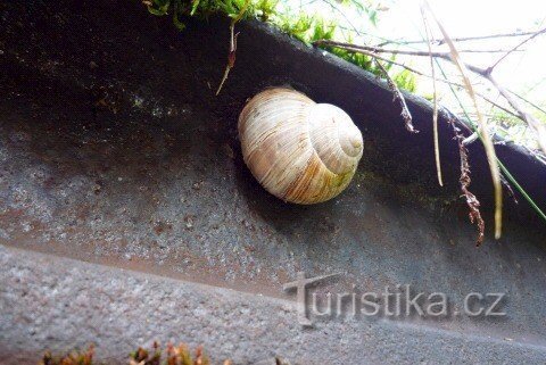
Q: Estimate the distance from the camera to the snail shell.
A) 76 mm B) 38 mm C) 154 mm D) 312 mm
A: C
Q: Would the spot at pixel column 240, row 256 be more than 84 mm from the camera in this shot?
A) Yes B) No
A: A
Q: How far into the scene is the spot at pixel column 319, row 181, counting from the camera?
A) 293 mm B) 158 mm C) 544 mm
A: B
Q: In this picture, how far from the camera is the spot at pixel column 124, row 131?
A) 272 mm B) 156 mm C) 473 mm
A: B
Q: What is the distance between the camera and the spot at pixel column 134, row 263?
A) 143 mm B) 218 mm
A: A
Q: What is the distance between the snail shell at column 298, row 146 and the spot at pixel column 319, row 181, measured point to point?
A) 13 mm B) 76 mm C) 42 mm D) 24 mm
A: A
